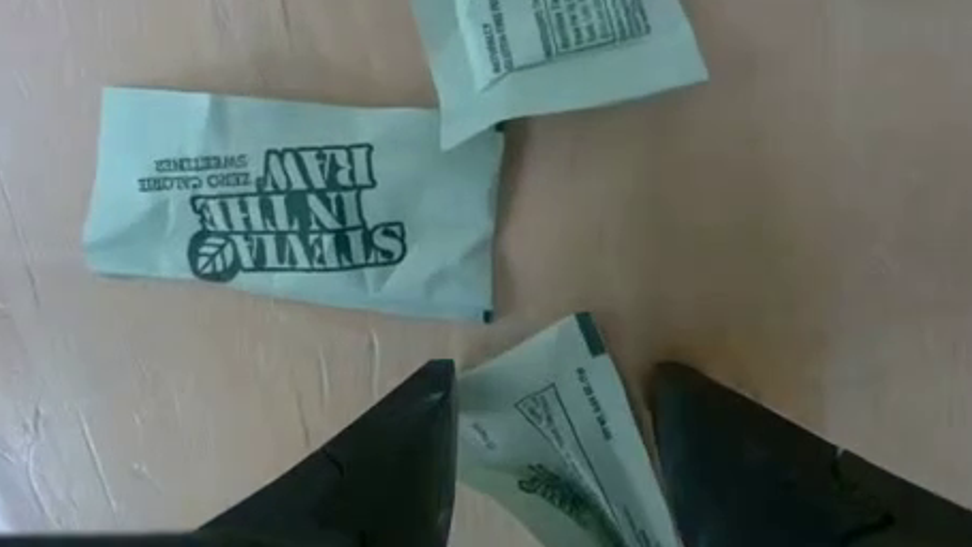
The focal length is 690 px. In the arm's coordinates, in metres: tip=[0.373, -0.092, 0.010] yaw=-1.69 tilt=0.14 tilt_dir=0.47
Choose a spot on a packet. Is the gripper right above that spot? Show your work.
Packet: pixel (558, 394)
Where the gripper would land: (559, 392)
Error right in the picture ≈ -0.001 m
Error up in the picture ≈ 0.001 m
Picture right, in the arm's axes = (cos(yaw), sin(yaw)) = (cos(-1.69), sin(-1.69)) = (-0.119, -0.993)
Picture up, in the arm's axes = (-sin(yaw), cos(yaw)) = (0.993, -0.119)
Move = error right × picture right + error up × picture up = -0.001 × (-0.119, -0.993) + 0.001 × (0.993, -0.119) = (0.001, 0.001) m
Goal = tip + move = (0.373, -0.092) + (0.001, 0.001) = (0.374, -0.091) m
Length of the move = √(0.001² + 0.001²) = 0.001 m
Lined up (within 0.02 m)? 0.001 < 0.02, so yes
